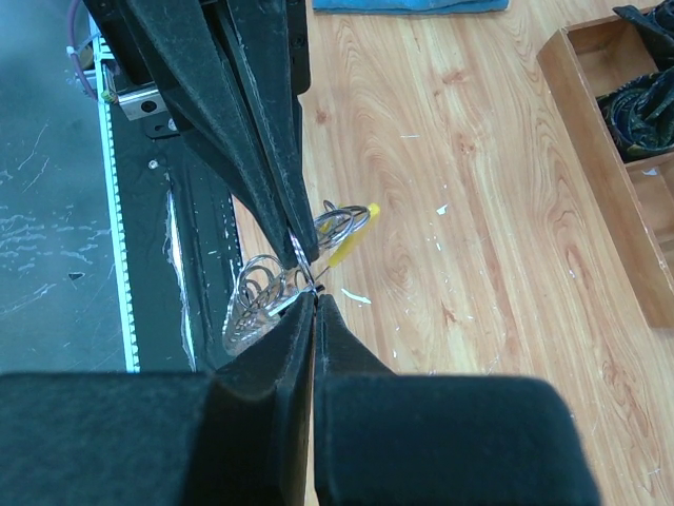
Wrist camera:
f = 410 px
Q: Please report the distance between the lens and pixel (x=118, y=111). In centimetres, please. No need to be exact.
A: Looks like 46 cm.
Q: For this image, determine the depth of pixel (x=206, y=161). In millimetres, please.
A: 163 mm.
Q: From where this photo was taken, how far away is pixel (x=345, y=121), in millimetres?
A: Depth: 472 mm.
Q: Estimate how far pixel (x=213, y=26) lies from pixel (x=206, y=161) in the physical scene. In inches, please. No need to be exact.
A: About 2 in.
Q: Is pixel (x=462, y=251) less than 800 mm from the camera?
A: Yes.
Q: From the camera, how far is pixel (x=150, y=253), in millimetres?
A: Roughly 430 mm from the viewpoint.
